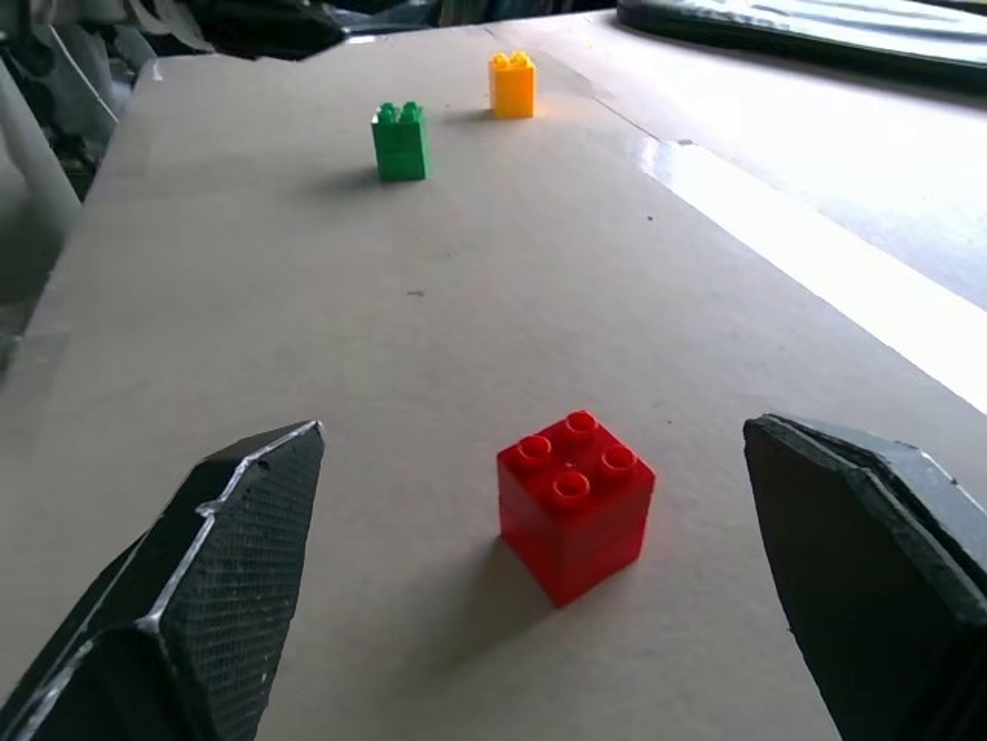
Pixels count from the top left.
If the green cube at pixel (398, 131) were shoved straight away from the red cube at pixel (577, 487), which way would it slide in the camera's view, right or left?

Left.

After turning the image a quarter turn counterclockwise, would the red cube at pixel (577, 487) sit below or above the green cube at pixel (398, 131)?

Above.

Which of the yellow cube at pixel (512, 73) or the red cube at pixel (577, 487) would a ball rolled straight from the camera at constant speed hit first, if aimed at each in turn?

The red cube.

